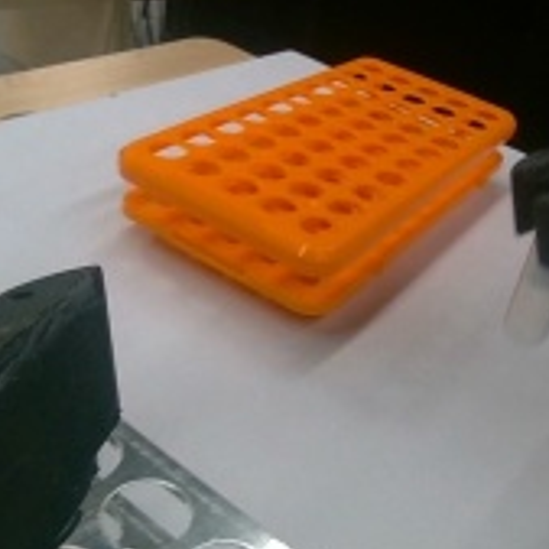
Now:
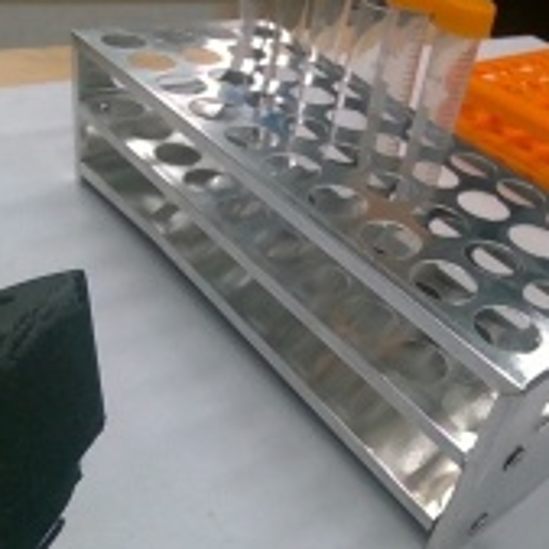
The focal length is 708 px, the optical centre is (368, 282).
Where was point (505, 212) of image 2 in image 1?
hidden
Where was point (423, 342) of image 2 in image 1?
out of view
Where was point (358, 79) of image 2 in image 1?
out of view
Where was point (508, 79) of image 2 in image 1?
[204, 150]
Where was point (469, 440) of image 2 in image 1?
out of view
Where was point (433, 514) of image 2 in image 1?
out of view
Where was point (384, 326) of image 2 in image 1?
out of view
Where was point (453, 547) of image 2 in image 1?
out of view
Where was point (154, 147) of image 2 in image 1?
out of view
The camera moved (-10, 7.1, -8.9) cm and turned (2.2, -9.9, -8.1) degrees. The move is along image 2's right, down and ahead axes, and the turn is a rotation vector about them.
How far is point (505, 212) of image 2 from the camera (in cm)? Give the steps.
Same point in image 1: hidden, so can't triangulate
Estimated depth ~ 24.5 cm
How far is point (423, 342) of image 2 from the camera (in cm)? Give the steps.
Same point in image 1: out of view, so can't triangulate
Estimated depth ~ 22.1 cm
